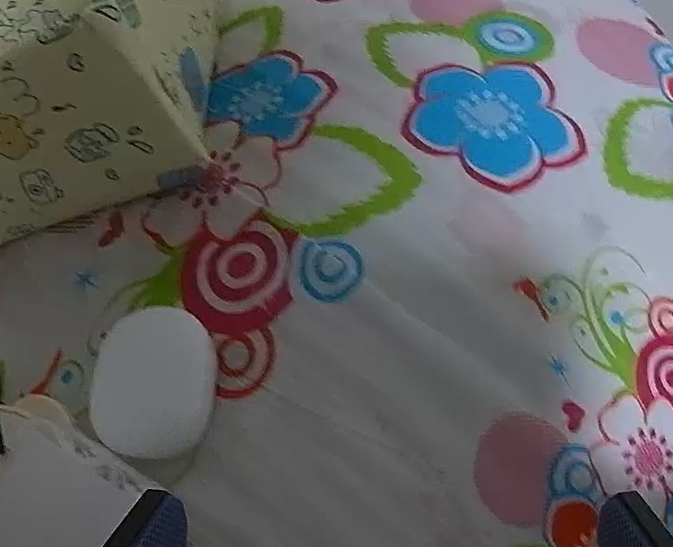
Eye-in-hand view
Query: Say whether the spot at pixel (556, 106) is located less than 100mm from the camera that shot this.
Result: no
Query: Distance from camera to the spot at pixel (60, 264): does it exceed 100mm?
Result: yes
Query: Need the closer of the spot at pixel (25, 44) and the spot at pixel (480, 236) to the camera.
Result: the spot at pixel (25, 44)
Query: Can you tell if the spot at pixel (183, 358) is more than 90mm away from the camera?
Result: yes
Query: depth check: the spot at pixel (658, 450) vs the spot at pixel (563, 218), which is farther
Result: the spot at pixel (563, 218)
